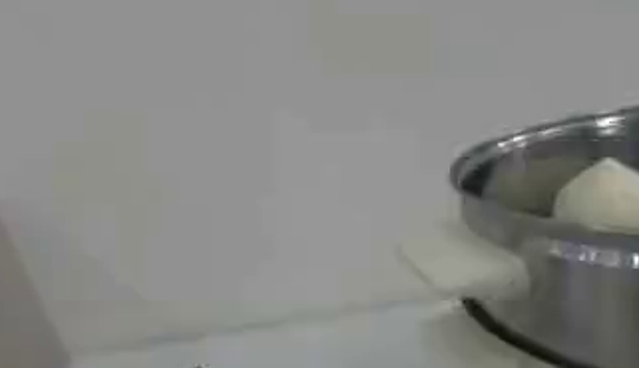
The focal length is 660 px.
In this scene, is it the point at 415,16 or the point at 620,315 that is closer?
the point at 620,315

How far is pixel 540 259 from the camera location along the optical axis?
312 millimetres

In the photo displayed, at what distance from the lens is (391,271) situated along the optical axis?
2.406 ft

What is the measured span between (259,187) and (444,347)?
367 millimetres

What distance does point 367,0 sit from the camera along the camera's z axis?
0.67 meters

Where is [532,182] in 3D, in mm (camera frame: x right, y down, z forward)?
(152, -1, 474)

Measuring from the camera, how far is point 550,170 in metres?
0.48

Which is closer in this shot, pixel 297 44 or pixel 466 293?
pixel 466 293

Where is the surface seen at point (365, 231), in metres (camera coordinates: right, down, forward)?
(0.050, 0.053, 0.723)

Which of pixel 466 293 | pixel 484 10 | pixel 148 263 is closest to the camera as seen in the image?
pixel 466 293

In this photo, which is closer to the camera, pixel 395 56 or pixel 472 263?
pixel 472 263

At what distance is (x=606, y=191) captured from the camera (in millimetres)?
445

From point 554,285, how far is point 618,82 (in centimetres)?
45.5

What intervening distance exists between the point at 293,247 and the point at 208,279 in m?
0.10

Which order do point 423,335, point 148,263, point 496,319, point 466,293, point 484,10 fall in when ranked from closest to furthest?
1. point 466,293
2. point 496,319
3. point 423,335
4. point 484,10
5. point 148,263

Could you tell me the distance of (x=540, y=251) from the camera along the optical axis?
311 millimetres

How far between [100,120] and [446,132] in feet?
1.20

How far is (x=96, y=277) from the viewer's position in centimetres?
72.8

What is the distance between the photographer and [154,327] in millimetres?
742

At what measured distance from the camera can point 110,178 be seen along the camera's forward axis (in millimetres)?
703

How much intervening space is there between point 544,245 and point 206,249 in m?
0.48

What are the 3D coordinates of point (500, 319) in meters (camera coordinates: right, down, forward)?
(0.097, 0.073, 0.352)

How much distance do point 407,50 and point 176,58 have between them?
0.24m
